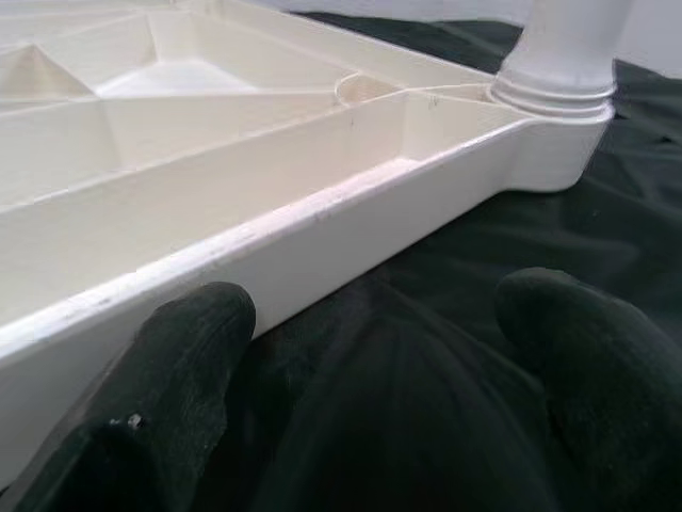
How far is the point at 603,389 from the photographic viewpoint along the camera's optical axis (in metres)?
0.067

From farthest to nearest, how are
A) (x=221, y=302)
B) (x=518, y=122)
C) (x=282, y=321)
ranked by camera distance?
(x=518, y=122)
(x=282, y=321)
(x=221, y=302)

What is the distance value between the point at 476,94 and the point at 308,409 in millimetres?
158

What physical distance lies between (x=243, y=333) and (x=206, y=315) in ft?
0.043

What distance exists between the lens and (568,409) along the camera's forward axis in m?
0.077

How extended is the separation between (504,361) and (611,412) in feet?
0.122

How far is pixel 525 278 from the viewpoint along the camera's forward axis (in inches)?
3.67

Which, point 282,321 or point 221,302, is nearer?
point 221,302

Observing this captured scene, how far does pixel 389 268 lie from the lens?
141 millimetres

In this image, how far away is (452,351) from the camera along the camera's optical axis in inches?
4.40

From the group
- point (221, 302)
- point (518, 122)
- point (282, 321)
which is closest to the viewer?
point (221, 302)

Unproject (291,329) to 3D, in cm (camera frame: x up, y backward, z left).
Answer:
(-2.1, -11.8, 1.4)

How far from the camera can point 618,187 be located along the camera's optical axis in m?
0.191

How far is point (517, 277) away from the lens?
96mm

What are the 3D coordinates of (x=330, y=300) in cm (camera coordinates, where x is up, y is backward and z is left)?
(-1.5, -12.8, 0.3)

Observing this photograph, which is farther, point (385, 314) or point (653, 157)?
point (653, 157)

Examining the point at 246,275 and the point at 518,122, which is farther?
the point at 518,122

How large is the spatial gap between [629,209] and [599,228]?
0.019m

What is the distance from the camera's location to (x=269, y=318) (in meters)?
0.111

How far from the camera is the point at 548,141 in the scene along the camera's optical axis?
0.170 m

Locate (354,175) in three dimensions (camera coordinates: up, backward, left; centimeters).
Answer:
(3.1, -17.6, -0.5)

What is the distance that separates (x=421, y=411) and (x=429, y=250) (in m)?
0.062
